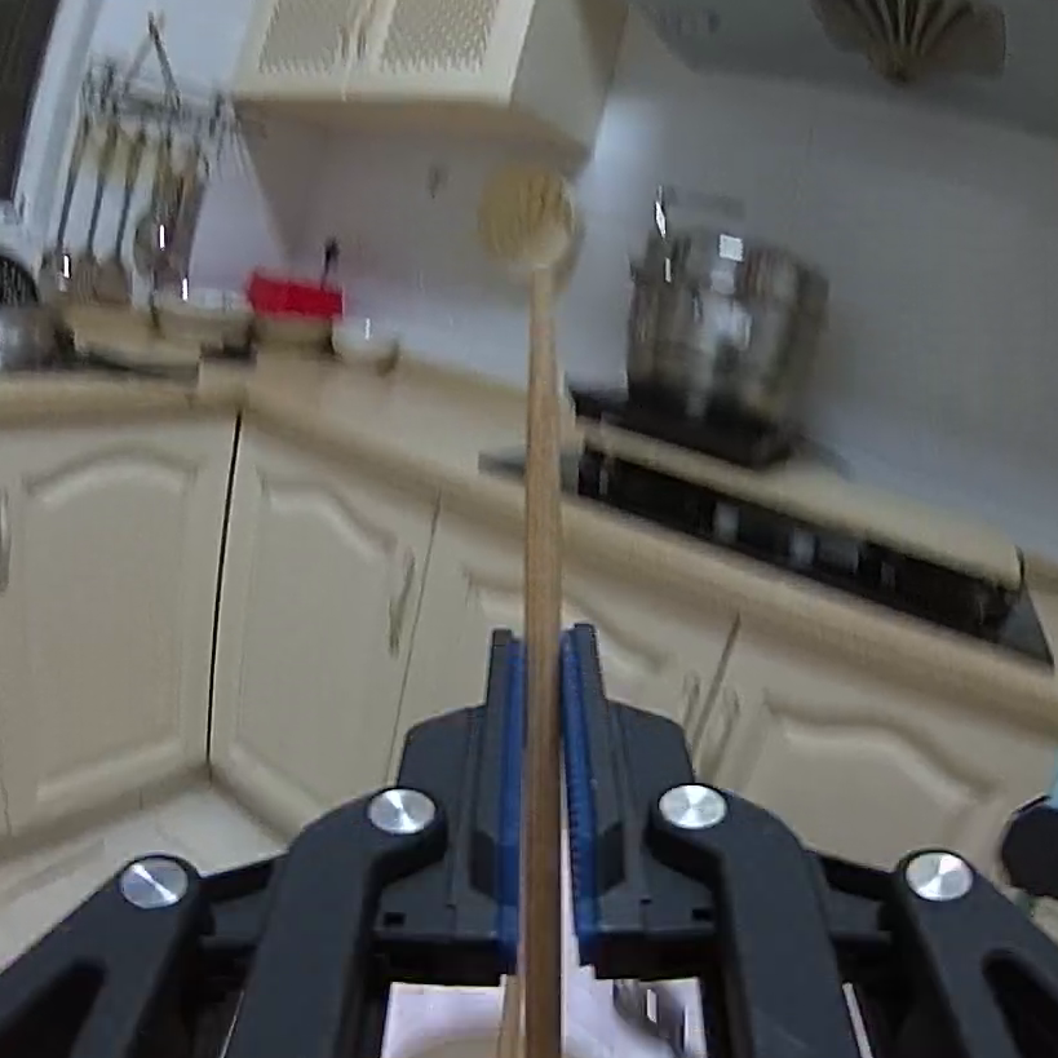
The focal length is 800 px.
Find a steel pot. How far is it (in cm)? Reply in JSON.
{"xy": [724, 314], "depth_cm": 101.2}
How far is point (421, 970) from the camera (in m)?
0.07
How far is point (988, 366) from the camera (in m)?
1.17
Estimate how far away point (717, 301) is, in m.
1.01
